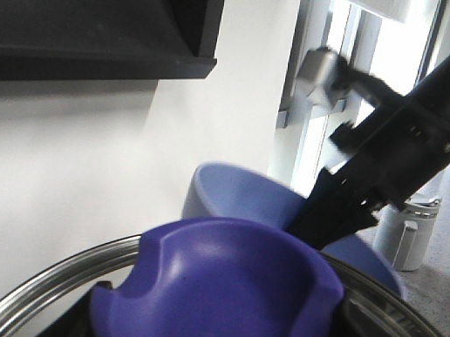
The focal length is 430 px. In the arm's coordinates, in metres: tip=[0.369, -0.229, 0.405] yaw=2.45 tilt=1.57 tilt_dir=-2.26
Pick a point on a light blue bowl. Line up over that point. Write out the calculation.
Light blue bowl: at (223, 189)
Where the gripper would land: (216, 313)
Gap right in the image: about 0.010 m
Gap up in the image: about 0.201 m
Image right, in the arm's axes = (cos(yaw), sin(yaw)) = (cos(2.45), sin(2.45)) = (-0.770, 0.638)
Image up, in the arm's axes = (-sin(yaw), cos(yaw)) = (-0.638, -0.770)
Move = gap right * image right + gap up * image up = 0.010 * (-0.770, 0.638) + 0.201 * (-0.638, -0.770) = (-0.136, -0.148) m
New position = tip + move = (0.369, -0.229) + (-0.136, -0.148) = (0.233, -0.377) m
Length of the move = sqrt((-0.136)^2 + (-0.148)^2) = 0.201 m
Lined up before the move (within 0.02 m)? 0.201 >= 0.02, so no
